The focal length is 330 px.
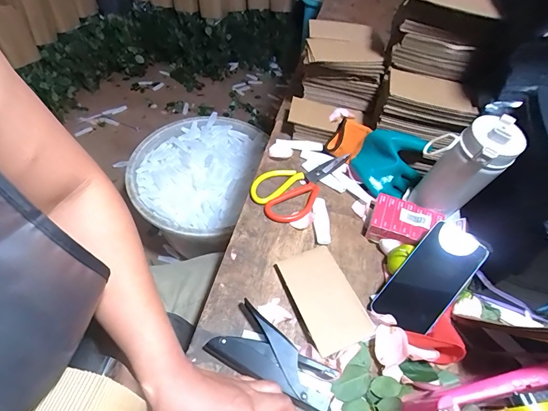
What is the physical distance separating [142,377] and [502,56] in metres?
0.659

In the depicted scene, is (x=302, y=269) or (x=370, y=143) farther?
(x=370, y=143)

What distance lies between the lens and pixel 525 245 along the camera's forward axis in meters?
0.416

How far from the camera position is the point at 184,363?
322 millimetres

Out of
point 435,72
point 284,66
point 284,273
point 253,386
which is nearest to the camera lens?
point 253,386

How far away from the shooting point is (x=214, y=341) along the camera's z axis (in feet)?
1.313

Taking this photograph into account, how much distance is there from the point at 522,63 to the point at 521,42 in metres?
0.029

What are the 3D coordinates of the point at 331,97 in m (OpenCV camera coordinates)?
(0.117, -0.218, 0.675)

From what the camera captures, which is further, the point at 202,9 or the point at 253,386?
the point at 202,9

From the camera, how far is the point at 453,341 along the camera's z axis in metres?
0.402

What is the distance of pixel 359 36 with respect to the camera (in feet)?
2.266

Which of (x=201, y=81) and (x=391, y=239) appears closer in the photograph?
(x=391, y=239)

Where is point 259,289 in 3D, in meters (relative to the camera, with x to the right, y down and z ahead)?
(-0.021, 0.118, 0.470)

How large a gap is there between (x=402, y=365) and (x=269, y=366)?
169mm

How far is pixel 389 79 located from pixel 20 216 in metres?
0.605

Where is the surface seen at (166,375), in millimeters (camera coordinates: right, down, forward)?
(-98, 155, 301)

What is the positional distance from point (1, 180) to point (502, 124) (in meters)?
0.516

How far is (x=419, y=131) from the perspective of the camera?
0.570 meters

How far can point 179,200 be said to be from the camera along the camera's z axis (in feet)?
3.574

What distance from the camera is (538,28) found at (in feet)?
1.424

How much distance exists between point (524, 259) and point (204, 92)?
203.8cm

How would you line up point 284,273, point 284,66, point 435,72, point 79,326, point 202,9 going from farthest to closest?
point 284,66 → point 202,9 → point 435,72 → point 284,273 → point 79,326

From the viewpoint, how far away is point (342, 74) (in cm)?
63.8
